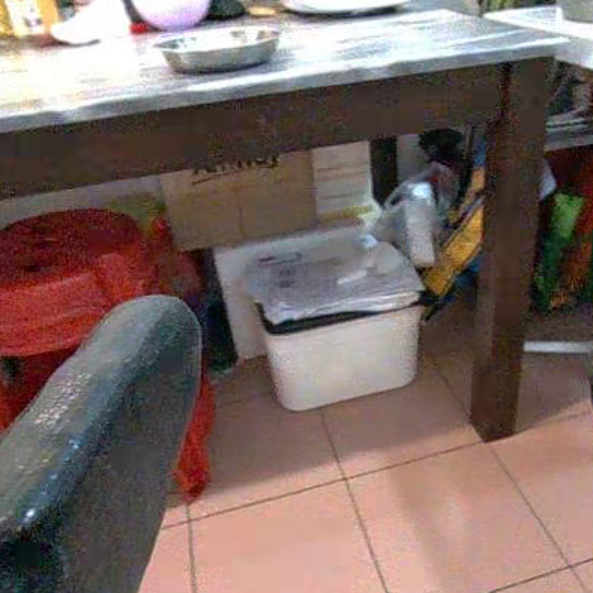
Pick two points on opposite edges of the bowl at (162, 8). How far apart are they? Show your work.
Physical span ≈ 12.2 cm
Opposite edges: (137, 10), (208, 5)
Apparent span = √((208 − 137)² + (10 − 5)²) = 71 px
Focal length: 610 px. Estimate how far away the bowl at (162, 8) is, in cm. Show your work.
Depth = focal length × physical span / apparent span = 610 × 12.2 / 71 = 104.8 cm
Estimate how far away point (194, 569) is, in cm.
97.2
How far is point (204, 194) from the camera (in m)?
1.206
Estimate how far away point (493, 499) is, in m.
1.038
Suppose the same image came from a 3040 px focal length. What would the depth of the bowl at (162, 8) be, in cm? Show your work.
Depth = focal length × physical span / apparent span = 3040 × 12.2 / 71 = 522.4 cm
